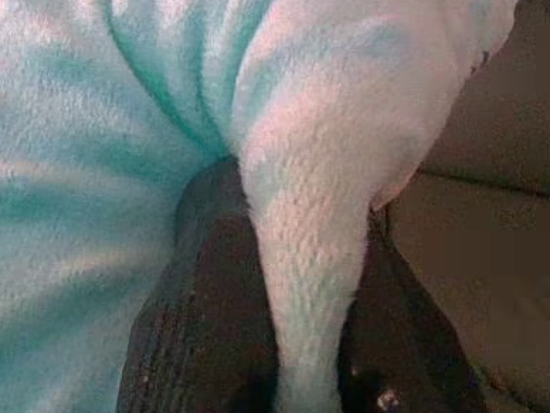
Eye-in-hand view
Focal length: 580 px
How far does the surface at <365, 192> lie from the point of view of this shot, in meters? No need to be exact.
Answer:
Roughly 0.07 m.
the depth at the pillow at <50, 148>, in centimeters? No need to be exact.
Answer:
9 cm from the camera.
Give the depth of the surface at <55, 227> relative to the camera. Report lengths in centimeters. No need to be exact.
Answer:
Depth: 9 cm.
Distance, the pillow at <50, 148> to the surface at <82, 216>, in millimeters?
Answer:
Roughly 13 mm in a straight line.
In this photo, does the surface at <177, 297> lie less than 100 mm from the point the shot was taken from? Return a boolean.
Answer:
True
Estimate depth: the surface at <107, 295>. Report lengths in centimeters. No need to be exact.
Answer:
9 cm.
